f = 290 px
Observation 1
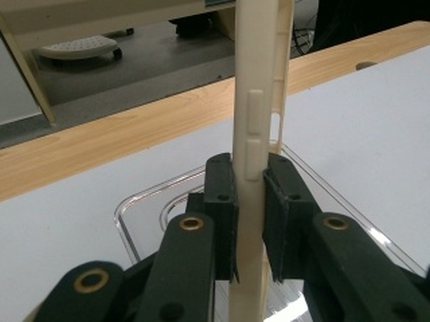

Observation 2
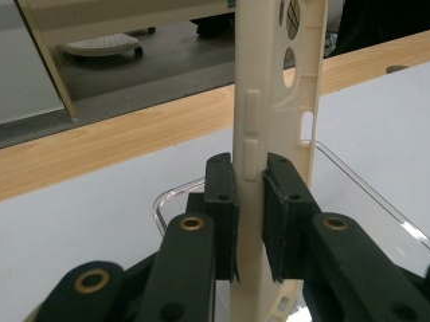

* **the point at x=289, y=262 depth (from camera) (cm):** 7.2
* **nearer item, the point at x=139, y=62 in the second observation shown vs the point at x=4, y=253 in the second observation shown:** point at x=4, y=253 in the second observation shown
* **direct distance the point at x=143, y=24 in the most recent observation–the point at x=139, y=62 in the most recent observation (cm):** 48.0
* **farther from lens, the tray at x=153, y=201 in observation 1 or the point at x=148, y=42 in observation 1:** point at x=148, y=42 in observation 1
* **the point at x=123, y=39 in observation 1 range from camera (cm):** 187.5
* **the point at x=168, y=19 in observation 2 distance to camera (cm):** 125.5
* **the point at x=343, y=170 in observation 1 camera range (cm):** 25.6
